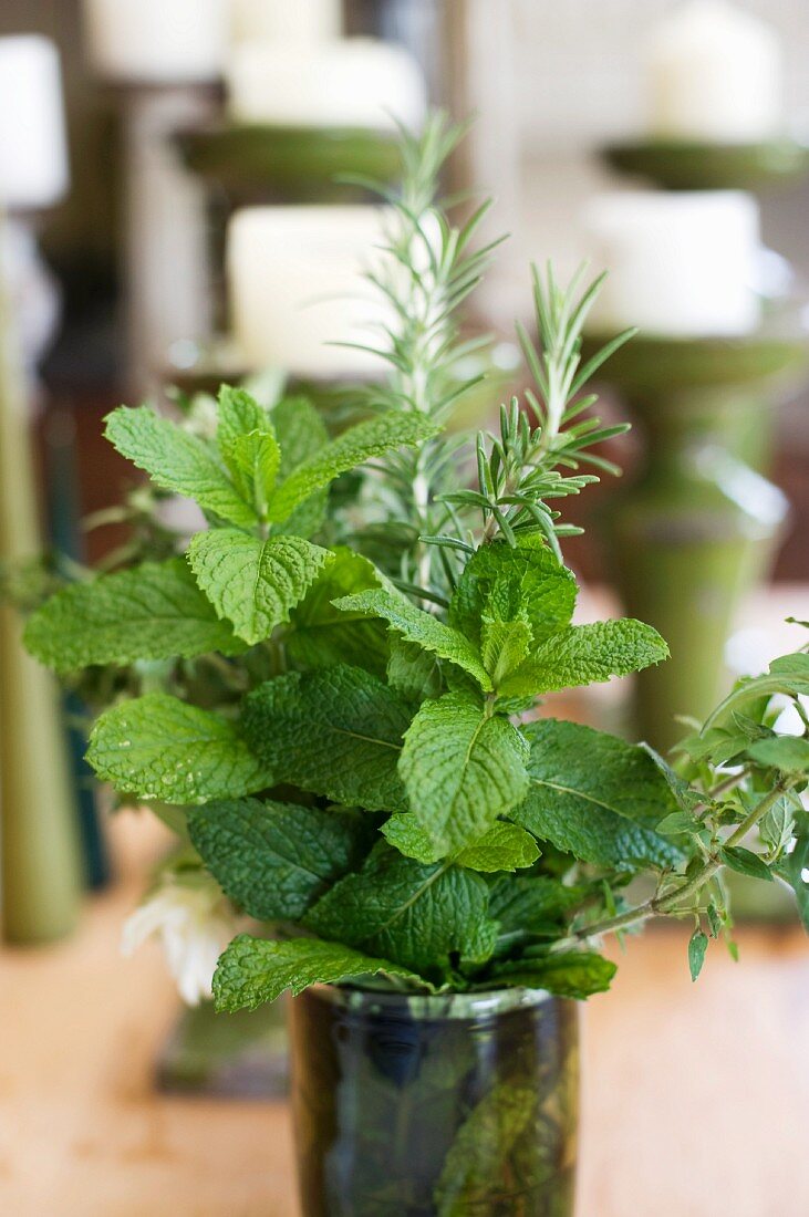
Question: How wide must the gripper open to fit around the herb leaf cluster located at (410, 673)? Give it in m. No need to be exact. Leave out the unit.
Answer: 0.16

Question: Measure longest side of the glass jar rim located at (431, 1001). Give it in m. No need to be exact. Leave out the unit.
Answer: 0.07

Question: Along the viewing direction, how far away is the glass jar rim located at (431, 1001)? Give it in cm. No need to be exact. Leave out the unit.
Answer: 56

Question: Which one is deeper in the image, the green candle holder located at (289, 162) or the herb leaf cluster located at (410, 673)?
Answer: green candle holder

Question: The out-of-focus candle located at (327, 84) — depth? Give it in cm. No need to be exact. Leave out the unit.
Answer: 99

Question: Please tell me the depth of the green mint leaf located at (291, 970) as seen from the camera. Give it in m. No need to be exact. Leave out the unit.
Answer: 0.53

